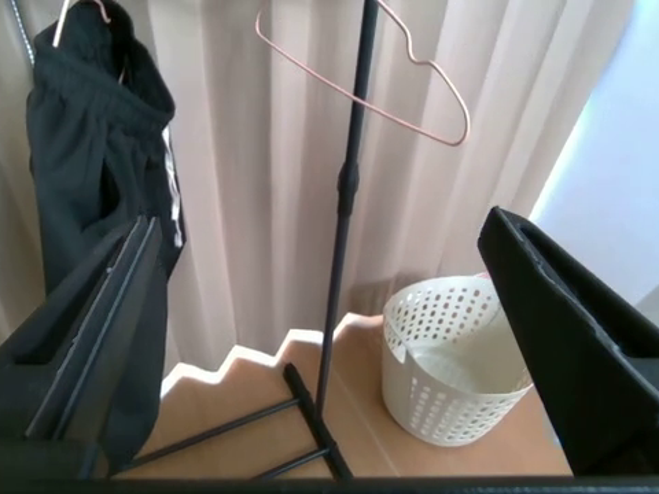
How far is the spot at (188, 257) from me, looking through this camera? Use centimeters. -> Roughly 100.6 cm
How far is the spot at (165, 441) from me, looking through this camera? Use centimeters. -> Roughly 118.6 cm
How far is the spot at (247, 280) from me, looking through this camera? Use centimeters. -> Roughly 122.2 cm
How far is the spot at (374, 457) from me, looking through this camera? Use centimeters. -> Roughly 122.6 cm
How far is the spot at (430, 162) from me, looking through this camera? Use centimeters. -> Roughly 123.8 cm
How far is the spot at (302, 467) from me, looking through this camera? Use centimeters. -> Roughly 117.5 cm
